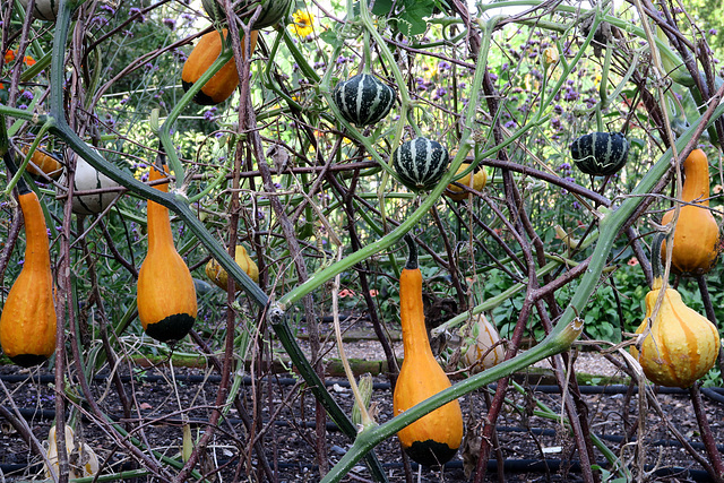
1. How far does the gourd at pixel x=422, y=379 lie from the point of view of this shot? Reply in plain English.
923 millimetres or so.
2. How far is the gourd at pixel x=422, y=379 from the gourd stem at pixel x=657, y=256? Reply in plain English.
Just about 269 millimetres.
3. The gourd at pixel x=422, y=379 or the gourd stem at pixel x=657, y=256: which one's larger? Reply in plain English.
The gourd is bigger in reality.
